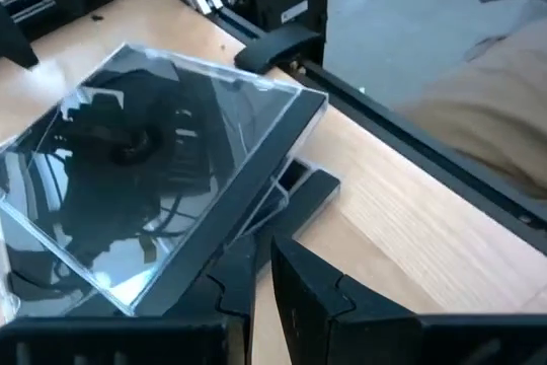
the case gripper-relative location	57 mm to the left, 3 mm up and 47 mm forward
